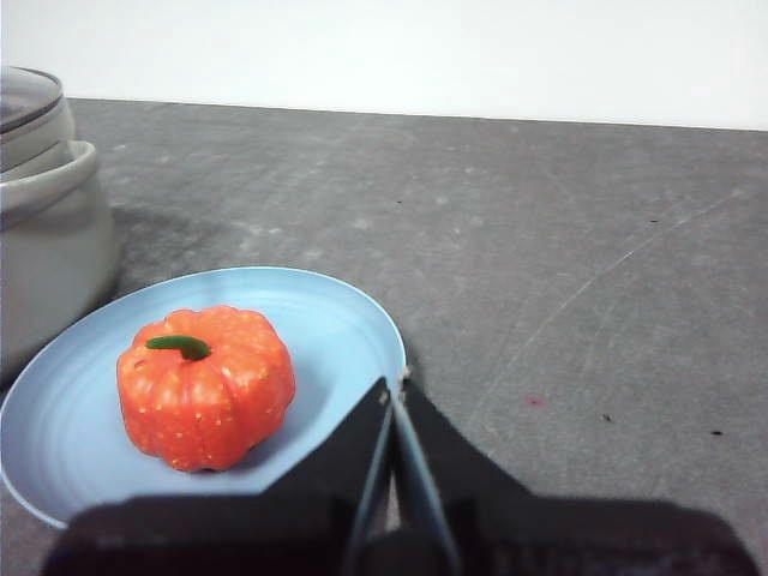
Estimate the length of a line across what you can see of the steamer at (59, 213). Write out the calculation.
Actual size ≈ 15.0 cm
Edges: (59, 333), (60, 82)
Apparent size = √((60 - 59)² + (333 - 82)²) = 251 px
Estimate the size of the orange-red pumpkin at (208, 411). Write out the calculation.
Actual size ≈ 7.6 cm
Edges: (198, 310), (215, 469)
Apparent size = √((215 - 198)² + (469 - 310)²) = 160 px
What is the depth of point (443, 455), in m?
0.090
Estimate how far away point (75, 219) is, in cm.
29.9
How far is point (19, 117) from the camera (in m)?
0.275
